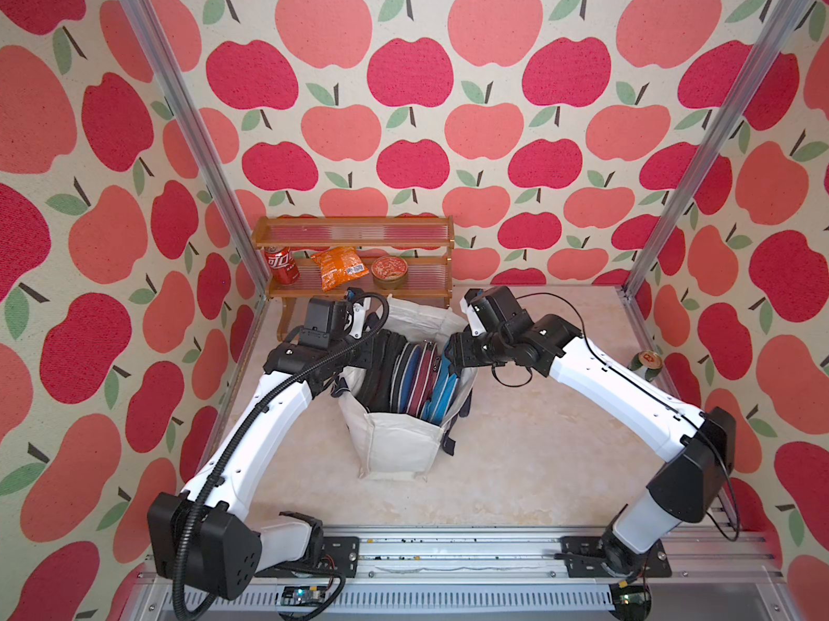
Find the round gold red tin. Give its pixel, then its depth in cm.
(387, 272), 100.5 cm
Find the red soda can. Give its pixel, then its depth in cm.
(281, 264), 96.3 cm
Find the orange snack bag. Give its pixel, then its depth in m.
(339, 265), 1.012 m
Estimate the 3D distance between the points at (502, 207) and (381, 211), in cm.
33.8
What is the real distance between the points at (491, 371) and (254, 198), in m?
0.793
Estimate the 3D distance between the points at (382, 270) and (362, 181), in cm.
23.7
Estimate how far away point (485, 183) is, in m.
1.012
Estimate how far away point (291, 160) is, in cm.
95.0
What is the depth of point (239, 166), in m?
0.966
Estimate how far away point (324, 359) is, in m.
0.531
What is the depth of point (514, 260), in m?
1.201
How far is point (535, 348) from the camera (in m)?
0.545
